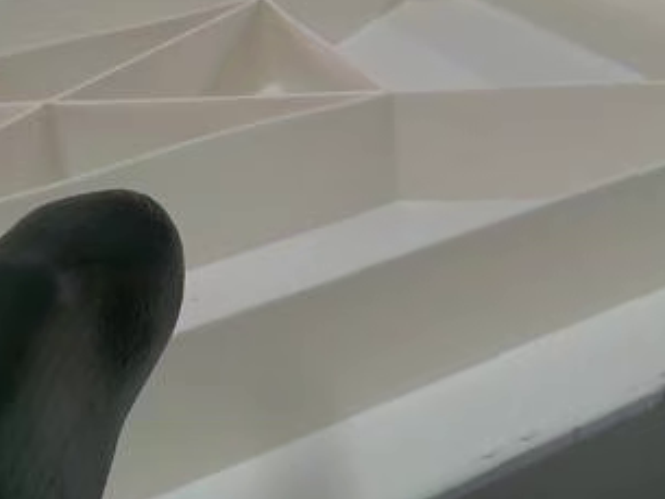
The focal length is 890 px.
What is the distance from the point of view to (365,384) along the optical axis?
6.18 inches

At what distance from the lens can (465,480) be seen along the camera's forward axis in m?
0.11

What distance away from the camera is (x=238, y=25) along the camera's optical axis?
0.896 feet

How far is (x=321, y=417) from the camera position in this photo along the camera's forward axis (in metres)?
0.16

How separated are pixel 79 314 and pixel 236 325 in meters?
0.06

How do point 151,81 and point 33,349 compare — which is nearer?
point 33,349

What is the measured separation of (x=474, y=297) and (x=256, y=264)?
62 mm

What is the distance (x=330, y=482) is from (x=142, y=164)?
8.2cm

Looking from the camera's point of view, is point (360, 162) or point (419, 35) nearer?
point (360, 162)

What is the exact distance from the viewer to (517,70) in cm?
28.0

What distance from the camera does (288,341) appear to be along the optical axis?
14.5cm

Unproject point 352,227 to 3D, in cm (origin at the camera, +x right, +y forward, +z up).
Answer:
(0.5, 21.3, 0.6)

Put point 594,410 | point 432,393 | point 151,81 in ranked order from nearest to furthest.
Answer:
point 594,410 < point 432,393 < point 151,81

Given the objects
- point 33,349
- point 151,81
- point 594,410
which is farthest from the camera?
point 151,81

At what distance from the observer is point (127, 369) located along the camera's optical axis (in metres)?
0.09

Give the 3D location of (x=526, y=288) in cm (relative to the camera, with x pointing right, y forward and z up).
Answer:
(3.6, 16.3, -0.7)

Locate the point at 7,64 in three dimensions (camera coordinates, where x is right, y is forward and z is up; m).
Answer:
(-0.095, 0.260, 0.055)

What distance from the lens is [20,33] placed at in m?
0.31

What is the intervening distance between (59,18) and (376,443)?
0.23 meters

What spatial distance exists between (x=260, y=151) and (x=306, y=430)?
0.235 ft

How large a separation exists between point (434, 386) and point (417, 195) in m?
0.07

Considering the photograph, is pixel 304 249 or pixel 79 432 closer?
pixel 79 432

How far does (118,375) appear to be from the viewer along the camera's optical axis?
0.09 meters
